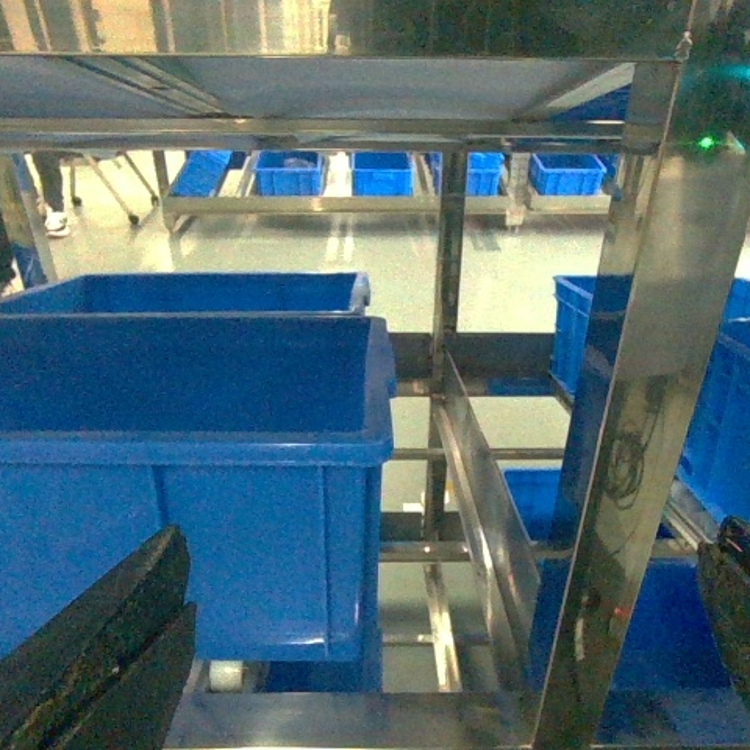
Prompt: find the forward offset of the crate at x=135, y=453 from the fingertips along the gripper's pointing direction
Tell me briefly.
Response: 8.3 inches forward.

